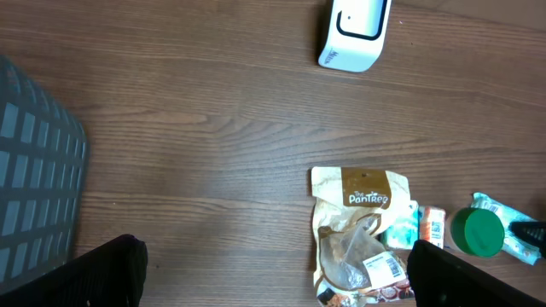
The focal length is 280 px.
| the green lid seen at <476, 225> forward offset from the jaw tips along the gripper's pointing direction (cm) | 22.7 |
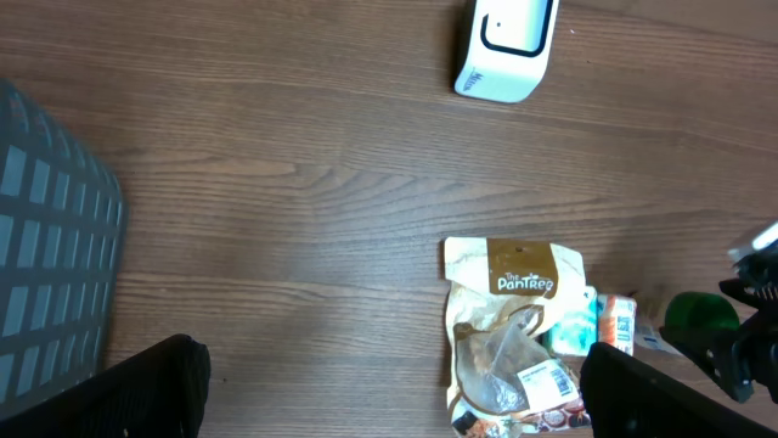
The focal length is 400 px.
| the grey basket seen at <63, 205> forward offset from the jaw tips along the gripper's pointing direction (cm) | 16.2 |
